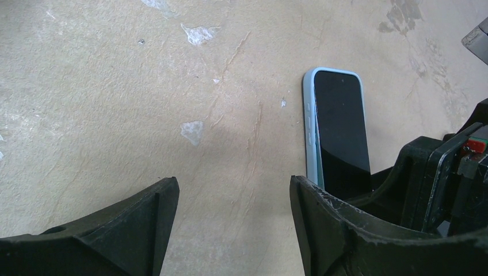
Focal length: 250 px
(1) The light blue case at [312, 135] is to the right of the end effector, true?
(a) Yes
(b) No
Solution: (a) Yes
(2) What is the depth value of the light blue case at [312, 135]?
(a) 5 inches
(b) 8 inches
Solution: (b) 8 inches
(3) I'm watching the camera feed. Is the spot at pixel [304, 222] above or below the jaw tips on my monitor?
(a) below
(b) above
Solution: (a) below
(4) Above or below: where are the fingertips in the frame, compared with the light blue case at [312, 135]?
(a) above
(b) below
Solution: (b) below
